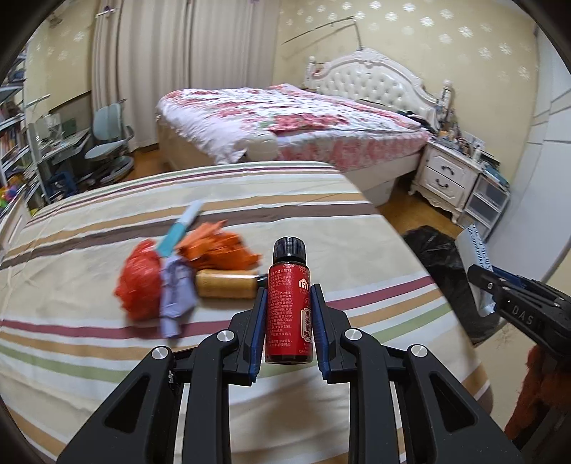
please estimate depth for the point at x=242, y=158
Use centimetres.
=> Roughly 60.4 centimetres.
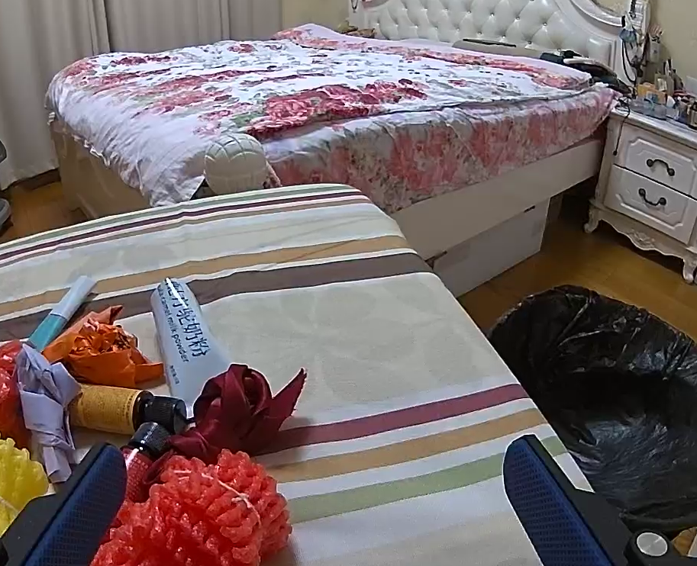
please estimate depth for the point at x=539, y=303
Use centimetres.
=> Roughly 44.4 centimetres.
